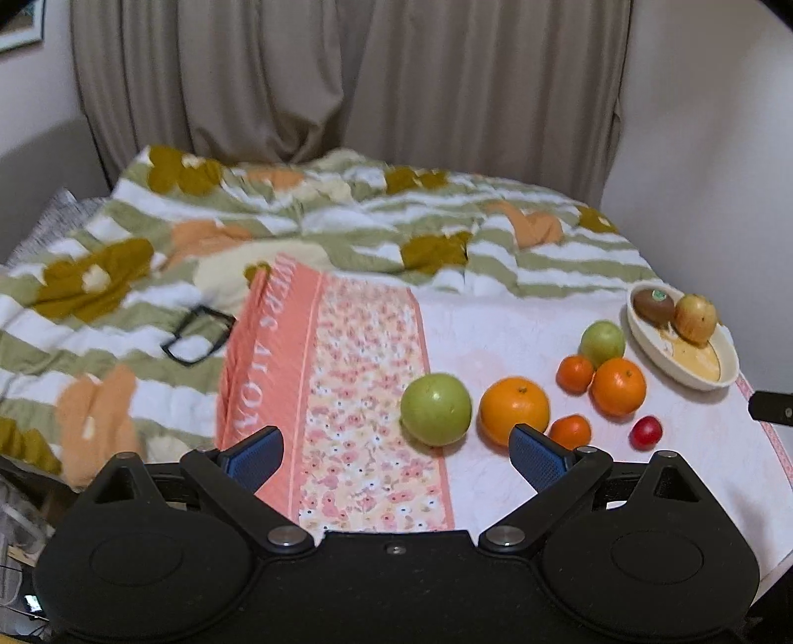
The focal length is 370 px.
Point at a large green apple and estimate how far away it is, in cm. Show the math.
Position in the image: (436, 403)
Opposite edges: (434, 373), (438, 446)
Size in pixels = sqrt((438 - 434)^2 + (446 - 373)^2) = 73 px
Physical size: about 5.5 cm
Distance from the camera = focal length * physical size / size in pixels = 370 * 5.5 / 73 = 27.9 cm
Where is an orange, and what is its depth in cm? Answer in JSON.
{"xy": [513, 401], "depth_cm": 27.0}
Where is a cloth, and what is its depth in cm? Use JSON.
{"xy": [502, 88], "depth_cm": 112.9}
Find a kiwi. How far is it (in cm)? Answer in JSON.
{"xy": [653, 305], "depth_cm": 40.4}
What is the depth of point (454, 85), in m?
1.133
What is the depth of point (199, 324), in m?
0.634
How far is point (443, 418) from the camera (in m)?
0.264
